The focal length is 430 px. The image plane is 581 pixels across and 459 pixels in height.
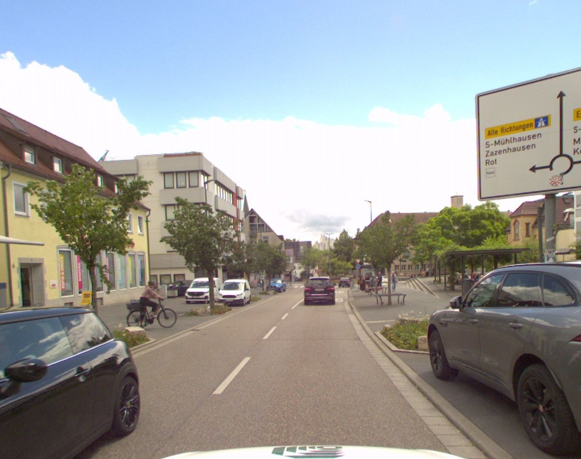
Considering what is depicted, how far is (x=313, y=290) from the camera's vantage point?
2540 centimetres

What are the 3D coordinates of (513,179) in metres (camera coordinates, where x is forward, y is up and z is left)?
(7.95, 0.88, -4.09)

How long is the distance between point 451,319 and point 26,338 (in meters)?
5.00

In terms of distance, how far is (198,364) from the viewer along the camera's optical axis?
8.31 metres

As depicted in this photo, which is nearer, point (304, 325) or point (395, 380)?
point (395, 380)

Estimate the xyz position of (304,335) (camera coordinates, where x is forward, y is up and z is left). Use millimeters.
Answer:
(11919, -2975, -404)

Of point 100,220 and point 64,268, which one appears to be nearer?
point 100,220

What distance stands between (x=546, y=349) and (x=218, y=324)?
14.2 m

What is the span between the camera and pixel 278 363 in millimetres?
7910

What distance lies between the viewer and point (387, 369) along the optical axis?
7.25m

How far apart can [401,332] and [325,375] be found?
4358 mm

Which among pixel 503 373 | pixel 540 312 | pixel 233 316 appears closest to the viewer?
pixel 540 312

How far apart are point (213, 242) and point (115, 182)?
11.6 metres

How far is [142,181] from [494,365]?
30.5 ft

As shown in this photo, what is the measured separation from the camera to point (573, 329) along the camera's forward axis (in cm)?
325

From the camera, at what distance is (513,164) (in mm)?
7980

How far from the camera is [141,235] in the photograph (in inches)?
1432

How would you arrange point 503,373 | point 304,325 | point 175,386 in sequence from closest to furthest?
point 503,373 → point 175,386 → point 304,325

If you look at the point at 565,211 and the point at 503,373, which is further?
the point at 565,211

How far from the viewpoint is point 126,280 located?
108 feet

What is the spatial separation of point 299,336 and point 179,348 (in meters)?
3.32

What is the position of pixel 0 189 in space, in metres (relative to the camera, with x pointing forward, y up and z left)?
(21.00, 1.72, 13.59)

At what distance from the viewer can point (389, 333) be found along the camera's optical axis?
34.4 feet
